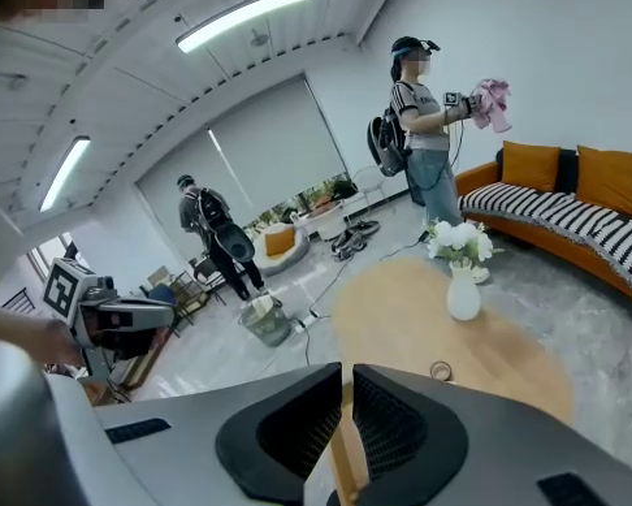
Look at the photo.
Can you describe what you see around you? I see a bright room with white walls, a wooden table holding a white vase of white flowers, and an orange sofa with a black-and-white striped cover. Two people wearing backpacks and headgear are standing in the room, one of them holding up a pink cloth with a gripper device. There is also a bin on the floor, with chairs and a window further back.
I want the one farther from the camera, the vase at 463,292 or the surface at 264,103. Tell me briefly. The surface at 264,103, by depth.
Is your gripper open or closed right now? It is nearly closed, with only a narrow gap between the jaws.
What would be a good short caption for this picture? Two people with backpacks in a bright lounge
